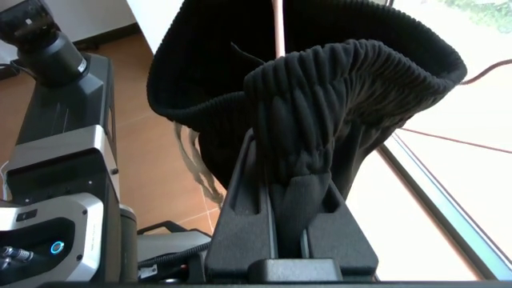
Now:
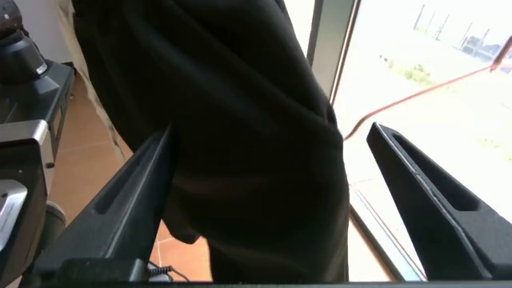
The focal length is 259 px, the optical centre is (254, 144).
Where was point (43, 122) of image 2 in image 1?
[99, 127]
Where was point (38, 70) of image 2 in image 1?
[80, 68]
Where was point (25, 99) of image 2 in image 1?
[74, 103]
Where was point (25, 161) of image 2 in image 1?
[92, 171]
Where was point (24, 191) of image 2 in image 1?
[100, 205]
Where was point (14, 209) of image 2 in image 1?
[97, 225]
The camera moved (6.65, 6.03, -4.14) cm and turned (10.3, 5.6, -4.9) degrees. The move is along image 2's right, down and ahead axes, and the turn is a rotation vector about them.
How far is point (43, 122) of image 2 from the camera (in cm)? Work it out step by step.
Match in image 1: (99, 127)
Lens distortion: small
Corrected for the turn = (99, 127) rotated by (-10.3, -5.6, 4.9) degrees = (63, 159)
Disparity in y = 159 - 122 = 37 px
Pixels from centre = 159 - 144 = 15 px
Depth = (focal length × move down - pixels from centre × move ahead) / disparity = (259 × 6.03 - 15 × (-4.14)) / 37 = (1561.77 - (-62.1)) / 37 = 1623.87 / 37 = 43.9 cm
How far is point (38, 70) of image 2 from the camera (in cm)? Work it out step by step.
Match in image 1: (80, 68)
Lens distortion: small
Corrected for the turn = (80, 68) rotated by (-10.3, -5.6, 4.9) degrees = (55, 97)
Disparity in y = 97 - 70 = 27 px
Pixels from centre = 97 - 144 = -47 px
Depth = (focal length × move down - pixels from centre × move ahead) / disparity = (259 × 6.03 - (-47) × (-4.14)) / 27 = (1561.77 - 194.58) / 27 = 1367.19 / 27 = 50.6 cm
